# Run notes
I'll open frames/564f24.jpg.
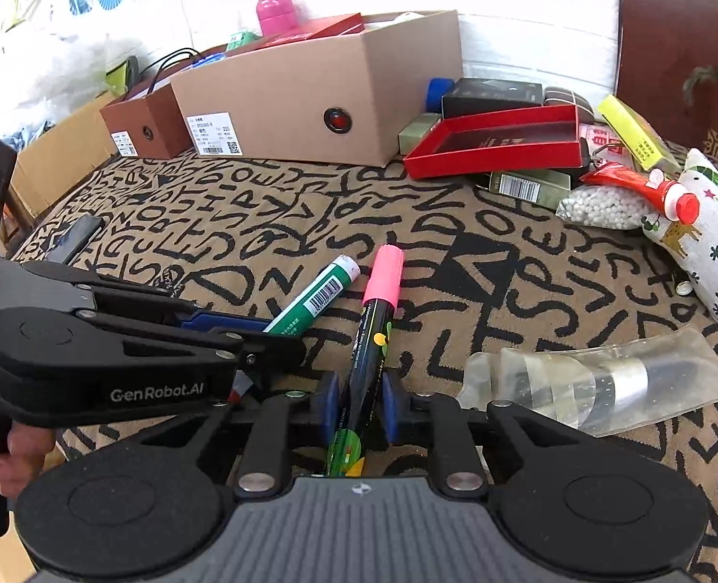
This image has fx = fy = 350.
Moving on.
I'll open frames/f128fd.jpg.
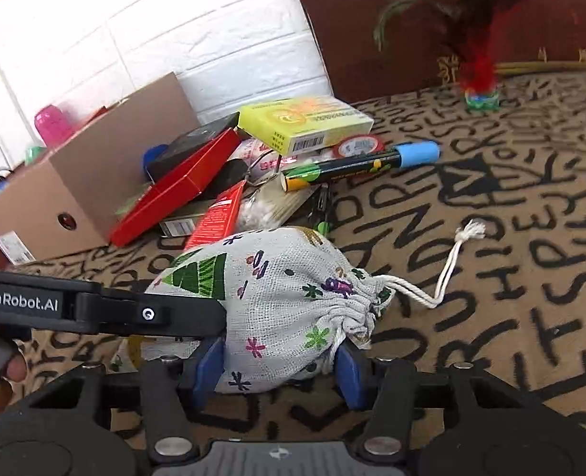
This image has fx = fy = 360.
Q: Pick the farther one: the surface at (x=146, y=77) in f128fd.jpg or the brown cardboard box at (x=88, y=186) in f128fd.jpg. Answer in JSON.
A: {"result": "surface at (x=146, y=77) in f128fd.jpg"}
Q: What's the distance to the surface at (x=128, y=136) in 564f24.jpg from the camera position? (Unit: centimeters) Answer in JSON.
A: {"result_cm": 44.2}
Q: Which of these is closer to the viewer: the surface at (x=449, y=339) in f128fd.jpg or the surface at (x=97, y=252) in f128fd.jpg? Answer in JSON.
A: {"result": "surface at (x=449, y=339) in f128fd.jpg"}
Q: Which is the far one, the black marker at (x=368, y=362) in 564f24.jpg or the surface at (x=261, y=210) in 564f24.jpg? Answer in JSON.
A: {"result": "surface at (x=261, y=210) in 564f24.jpg"}
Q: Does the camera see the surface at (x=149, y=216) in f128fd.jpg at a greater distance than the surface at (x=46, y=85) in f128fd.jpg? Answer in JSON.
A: {"result": false}
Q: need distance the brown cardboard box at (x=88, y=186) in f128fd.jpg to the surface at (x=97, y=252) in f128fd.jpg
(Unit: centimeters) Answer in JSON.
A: {"result_cm": 7.6}
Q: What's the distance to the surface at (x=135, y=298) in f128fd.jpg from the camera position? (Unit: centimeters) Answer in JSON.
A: {"result_cm": 12.8}
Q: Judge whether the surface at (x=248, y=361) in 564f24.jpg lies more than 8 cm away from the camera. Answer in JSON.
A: {"result": true}
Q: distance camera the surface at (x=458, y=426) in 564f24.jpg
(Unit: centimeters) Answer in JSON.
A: {"result_cm": 7.7}
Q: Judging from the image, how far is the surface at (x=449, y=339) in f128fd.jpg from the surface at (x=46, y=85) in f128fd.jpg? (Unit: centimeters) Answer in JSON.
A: {"result_cm": 79.7}
